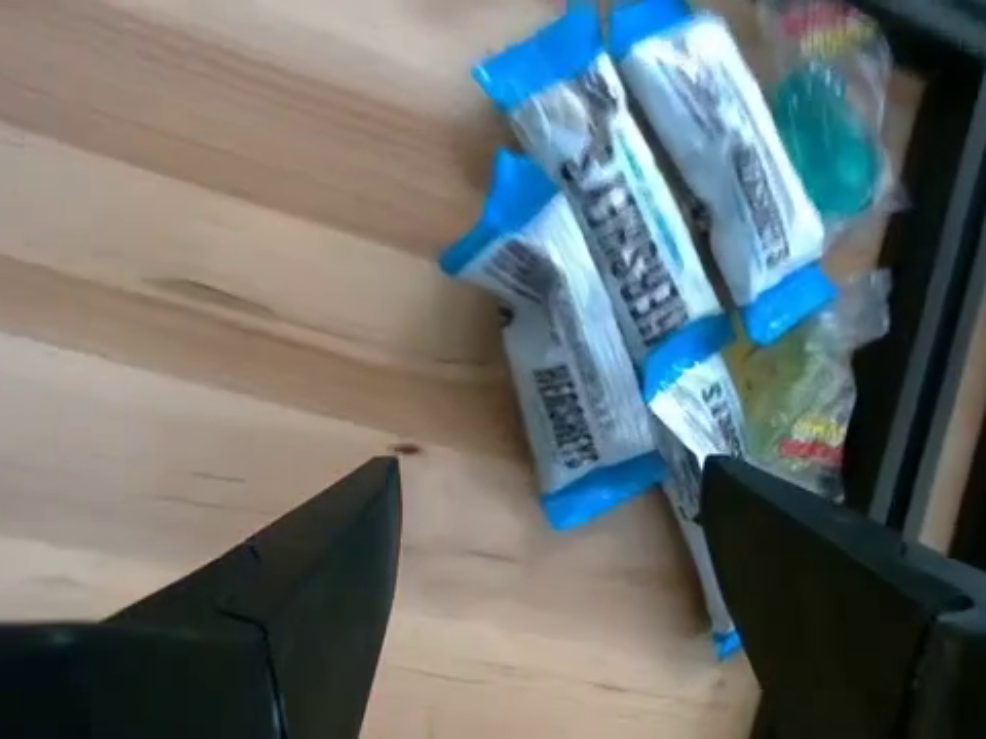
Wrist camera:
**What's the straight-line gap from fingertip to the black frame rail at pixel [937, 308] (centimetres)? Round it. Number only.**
14

